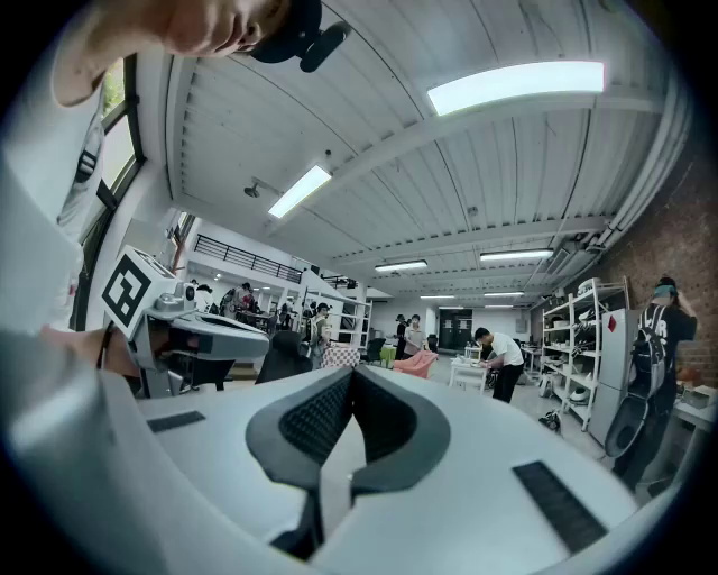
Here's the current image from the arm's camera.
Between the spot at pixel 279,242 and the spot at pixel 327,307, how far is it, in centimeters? 194.6 cm
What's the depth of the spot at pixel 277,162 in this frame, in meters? 1.646 m
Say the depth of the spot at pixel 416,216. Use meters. 2.364 m
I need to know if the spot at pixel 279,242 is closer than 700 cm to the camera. Yep
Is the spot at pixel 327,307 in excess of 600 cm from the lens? Nope
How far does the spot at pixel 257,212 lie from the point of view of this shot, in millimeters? 2706 mm
